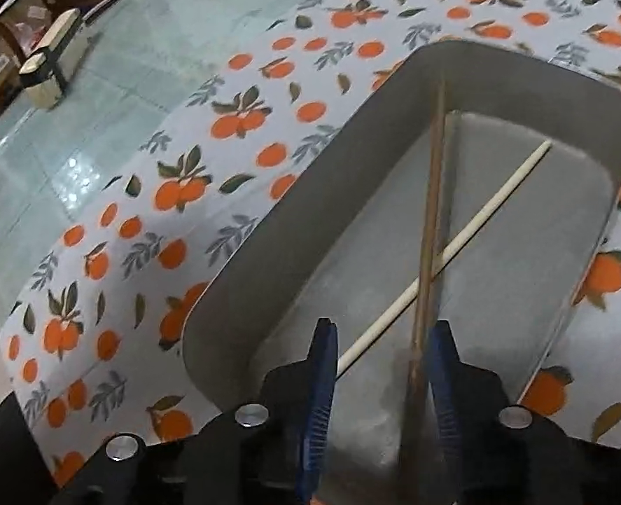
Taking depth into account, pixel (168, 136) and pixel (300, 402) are 30.0 cm apart.
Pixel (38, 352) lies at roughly 27.4 cm from the camera.
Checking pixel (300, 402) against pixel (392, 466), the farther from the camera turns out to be pixel (392, 466).
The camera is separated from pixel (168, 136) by 33.4 cm.
